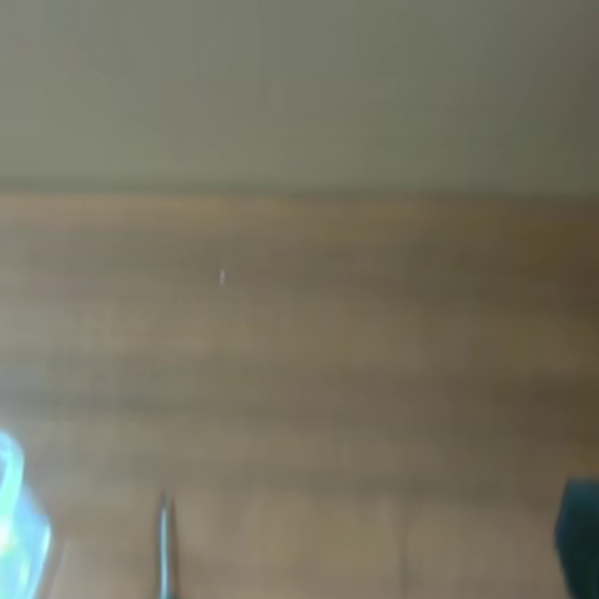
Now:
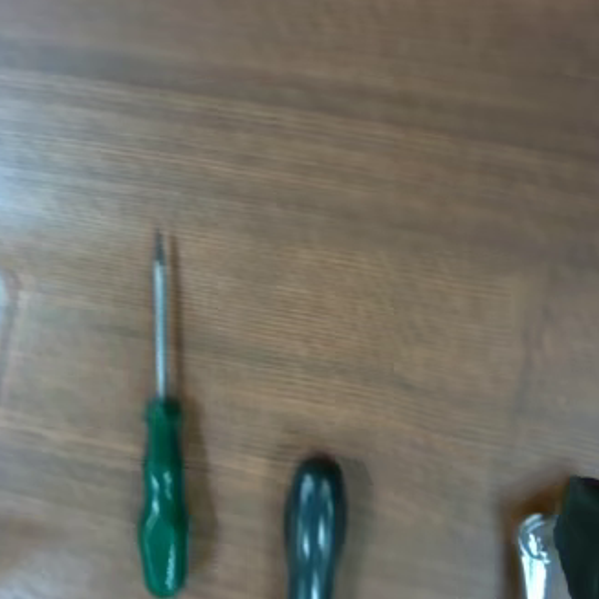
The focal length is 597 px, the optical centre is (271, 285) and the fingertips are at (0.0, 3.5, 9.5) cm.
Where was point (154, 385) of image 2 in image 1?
[159, 597]
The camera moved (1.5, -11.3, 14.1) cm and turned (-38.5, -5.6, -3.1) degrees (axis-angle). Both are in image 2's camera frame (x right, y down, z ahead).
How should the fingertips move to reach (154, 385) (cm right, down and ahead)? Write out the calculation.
Match in image 1: (159, 597)
Lens distortion: small
With the camera's turn undone = (159, 597) rotated by (38.5, 5.6, 3.1) degrees = (224, 165)
Parallax in y = 165 - 385 = -220 px
Pixels from centre = 165 - 285 = -120 px
Depth = (focal length * move down - pixels from centre * move ahead) / parallax = (597 * (-11.3) - (-120) * 14.1) / (-220) = (-6746.1 - (-1692)) / (-220) = -5054.1 / (-220) = 23.0 cm
Right of the camera = (x - centre x) * depth / focal length = (154 - 271) * 23.0 / 597 = -4.5 cm
Down from the camera = (y - centre y) * depth / focal length = (385 - 285) * 23.0 / 597 = 3.9 cm
From the fingertips = (right, down, depth) - fingertips = (-4.5, 3.9, 23.0) - (0.0, 3.5, 9.5) = (-4.5, 0.4, 13.5) cm
Between the fingers? no
